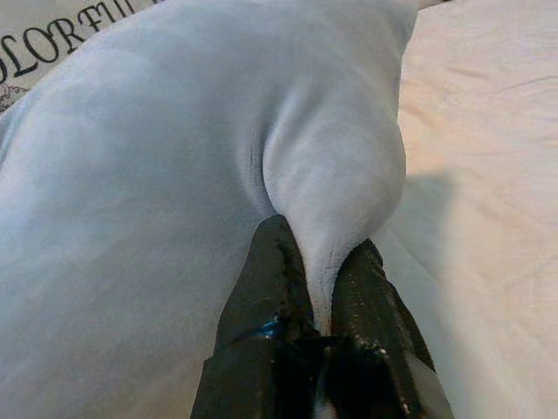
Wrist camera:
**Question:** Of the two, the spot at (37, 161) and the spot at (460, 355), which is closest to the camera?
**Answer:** spot at (37, 161)

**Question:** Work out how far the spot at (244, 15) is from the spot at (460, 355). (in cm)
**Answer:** 26.3

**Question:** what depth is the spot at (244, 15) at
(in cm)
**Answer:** 12.1

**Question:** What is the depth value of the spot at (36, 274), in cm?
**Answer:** 8.1

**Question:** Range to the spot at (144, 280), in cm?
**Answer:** 8.6

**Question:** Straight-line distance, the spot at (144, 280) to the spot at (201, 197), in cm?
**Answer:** 2.7

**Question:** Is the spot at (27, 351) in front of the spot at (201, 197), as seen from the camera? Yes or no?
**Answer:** Yes.

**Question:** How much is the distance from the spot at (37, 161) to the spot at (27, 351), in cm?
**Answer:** 5.1

